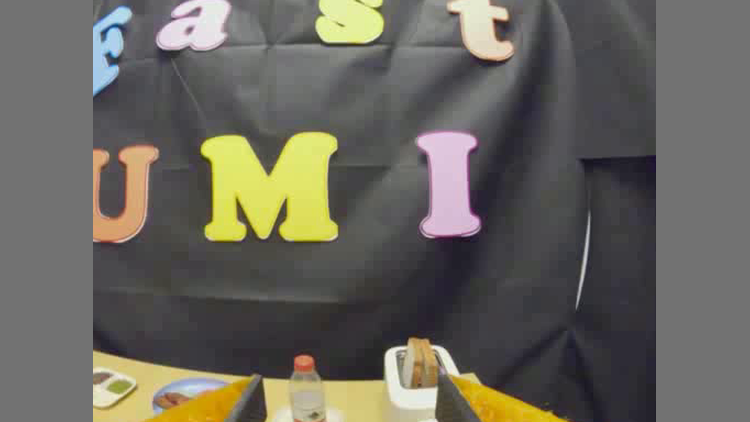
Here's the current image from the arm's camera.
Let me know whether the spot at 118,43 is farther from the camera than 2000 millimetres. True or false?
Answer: False.
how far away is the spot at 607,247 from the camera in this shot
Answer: 806 millimetres.
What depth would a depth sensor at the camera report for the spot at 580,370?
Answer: 805 millimetres.
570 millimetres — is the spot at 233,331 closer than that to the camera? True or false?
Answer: False.
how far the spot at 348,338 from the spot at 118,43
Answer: 1346 millimetres.
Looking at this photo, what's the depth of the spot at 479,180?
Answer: 919 millimetres.
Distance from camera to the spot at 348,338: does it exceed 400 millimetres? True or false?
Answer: True.
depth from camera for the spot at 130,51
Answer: 859 millimetres.
